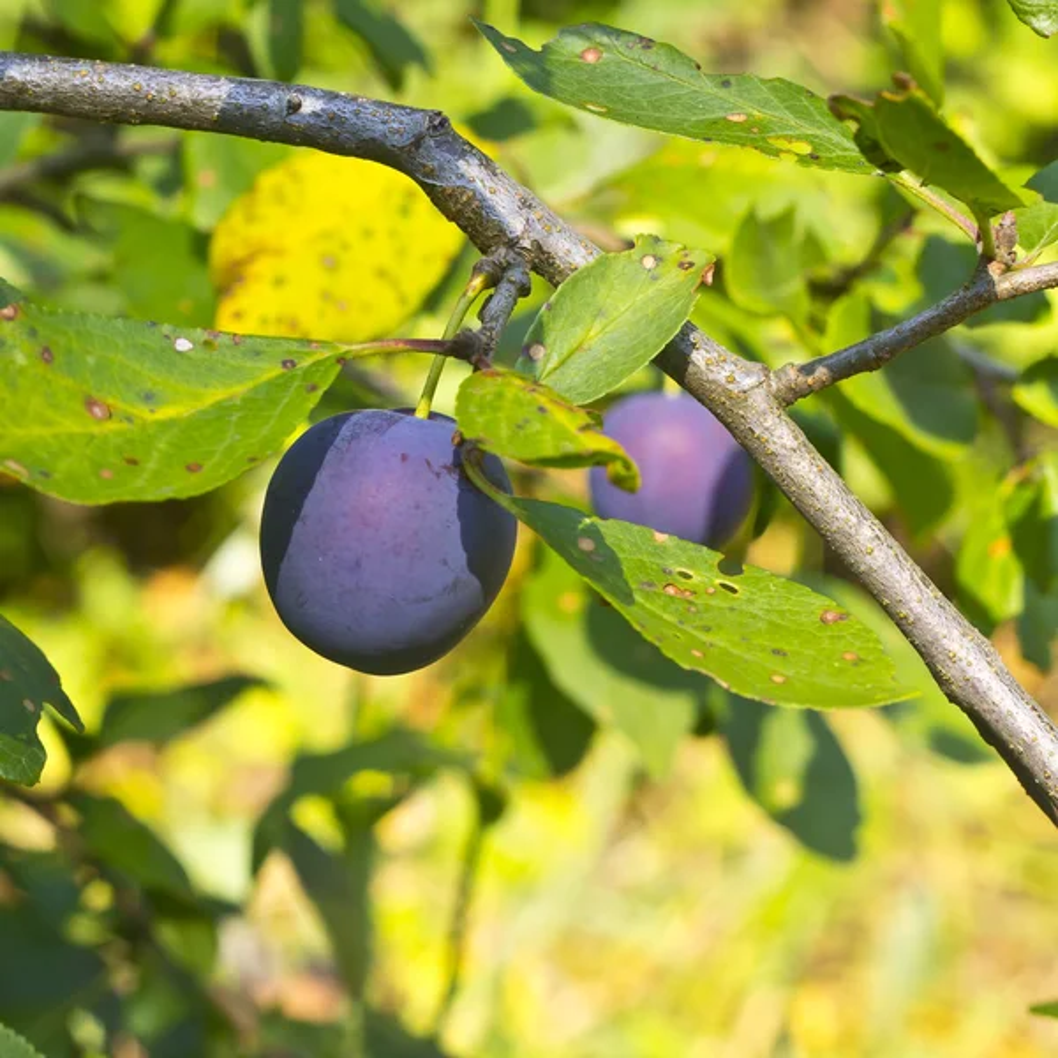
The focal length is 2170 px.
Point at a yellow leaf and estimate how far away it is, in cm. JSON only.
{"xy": [328, 251], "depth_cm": 38.6}
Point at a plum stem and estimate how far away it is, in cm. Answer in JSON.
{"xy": [448, 335], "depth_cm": 27.4}
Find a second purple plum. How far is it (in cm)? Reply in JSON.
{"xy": [676, 469], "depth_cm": 40.2}
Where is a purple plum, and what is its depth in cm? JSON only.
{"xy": [381, 542], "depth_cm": 27.1}
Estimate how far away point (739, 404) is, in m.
0.27
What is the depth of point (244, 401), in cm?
24.9
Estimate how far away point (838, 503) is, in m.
0.27
